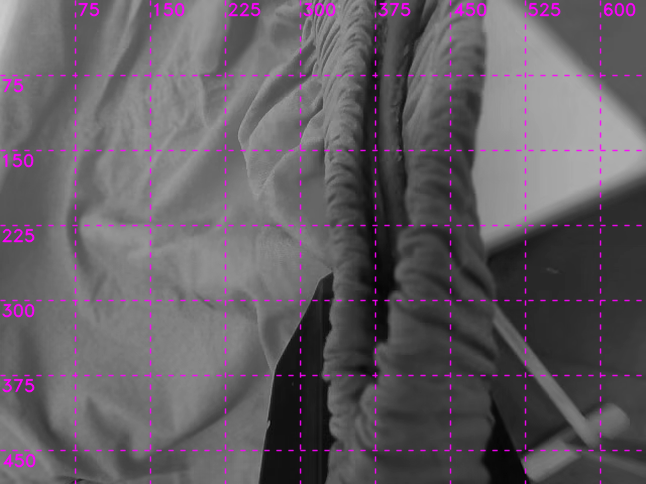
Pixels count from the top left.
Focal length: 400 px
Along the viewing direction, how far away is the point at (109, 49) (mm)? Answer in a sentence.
The scene depth at the point at (109, 49) is 191 mm.
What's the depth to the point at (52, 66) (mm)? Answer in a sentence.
From the lens, the point at (52, 66) is about 194 mm away.
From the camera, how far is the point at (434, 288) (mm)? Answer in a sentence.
In camera coordinates, the point at (434, 288) has a depth of 62 mm.
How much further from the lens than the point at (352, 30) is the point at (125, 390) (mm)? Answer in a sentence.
Seen from the camera, the point at (125, 390) lies further off than the point at (352, 30) by about 74 mm.
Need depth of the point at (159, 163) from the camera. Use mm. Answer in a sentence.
The distance from the camera to the point at (159, 163) is 172 mm.
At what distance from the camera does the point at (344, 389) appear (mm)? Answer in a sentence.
The distance between the lens and the point at (344, 389) is 64 mm.
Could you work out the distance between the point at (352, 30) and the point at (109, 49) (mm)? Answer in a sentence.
The point at (352, 30) and the point at (109, 49) are 164 mm apart.
